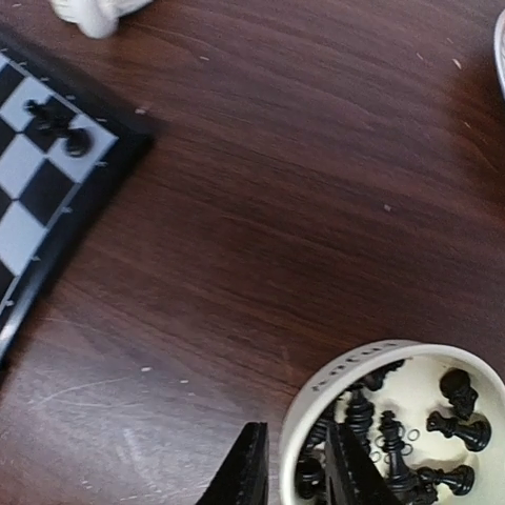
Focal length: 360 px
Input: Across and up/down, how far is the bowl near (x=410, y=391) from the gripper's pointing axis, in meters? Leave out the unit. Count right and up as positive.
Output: 0.063, -0.054
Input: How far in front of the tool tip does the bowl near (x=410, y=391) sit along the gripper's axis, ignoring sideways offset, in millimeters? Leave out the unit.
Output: 68
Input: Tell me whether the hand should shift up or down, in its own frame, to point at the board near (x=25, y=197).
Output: up
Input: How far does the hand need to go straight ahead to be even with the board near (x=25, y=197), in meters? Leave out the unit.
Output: 0.099
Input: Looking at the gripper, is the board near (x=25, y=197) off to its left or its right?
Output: left
